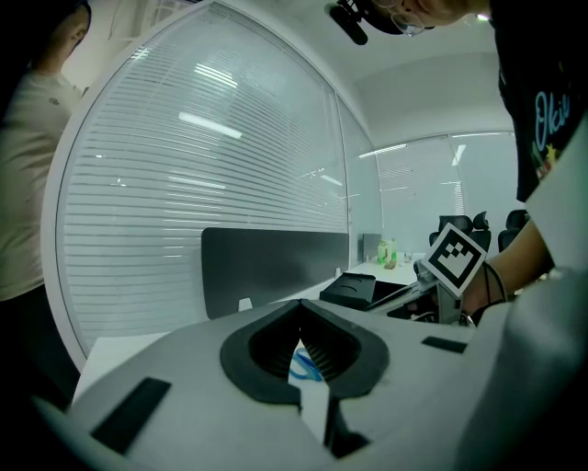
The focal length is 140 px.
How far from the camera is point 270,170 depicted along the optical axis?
48.5cm

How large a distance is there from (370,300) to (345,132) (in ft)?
4.25

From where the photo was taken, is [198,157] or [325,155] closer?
[198,157]

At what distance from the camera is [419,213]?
149.9 cm

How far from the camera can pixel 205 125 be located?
0.30 metres

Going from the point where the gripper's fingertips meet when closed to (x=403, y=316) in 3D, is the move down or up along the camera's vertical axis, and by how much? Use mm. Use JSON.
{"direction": "down", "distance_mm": 60}

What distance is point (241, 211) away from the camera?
403 mm

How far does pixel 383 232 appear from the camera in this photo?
1.85m

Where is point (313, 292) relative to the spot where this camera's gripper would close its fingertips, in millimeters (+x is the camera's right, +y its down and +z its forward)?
(64, 204, 437)

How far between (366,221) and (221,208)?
1254mm

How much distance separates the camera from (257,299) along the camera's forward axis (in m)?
0.39

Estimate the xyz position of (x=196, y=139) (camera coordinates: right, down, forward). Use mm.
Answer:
(-278, -255, 291)

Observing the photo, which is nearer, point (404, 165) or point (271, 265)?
point (271, 265)

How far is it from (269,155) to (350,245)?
0.78 meters

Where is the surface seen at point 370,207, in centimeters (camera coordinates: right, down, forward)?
(80.7, -26.1, 139.1)

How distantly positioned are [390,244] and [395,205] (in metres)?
1.03

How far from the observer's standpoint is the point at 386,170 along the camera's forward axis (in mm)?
1797

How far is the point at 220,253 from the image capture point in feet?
1.03

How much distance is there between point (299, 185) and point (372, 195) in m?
1.27

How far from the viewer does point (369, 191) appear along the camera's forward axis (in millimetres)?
1402

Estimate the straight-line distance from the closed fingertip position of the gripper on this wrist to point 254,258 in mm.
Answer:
305

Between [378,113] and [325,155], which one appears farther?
[378,113]

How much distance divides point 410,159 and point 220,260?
8.092 ft

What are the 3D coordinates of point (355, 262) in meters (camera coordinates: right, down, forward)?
(0.451, 0.241, 1.005)

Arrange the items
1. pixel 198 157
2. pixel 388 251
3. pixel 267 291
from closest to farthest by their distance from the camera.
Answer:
pixel 198 157
pixel 267 291
pixel 388 251

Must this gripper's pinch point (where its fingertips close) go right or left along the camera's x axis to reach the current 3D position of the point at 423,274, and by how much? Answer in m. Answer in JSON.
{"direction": "right", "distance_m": 0.178}

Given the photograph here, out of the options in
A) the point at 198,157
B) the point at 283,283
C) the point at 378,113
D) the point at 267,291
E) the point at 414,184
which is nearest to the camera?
the point at 198,157
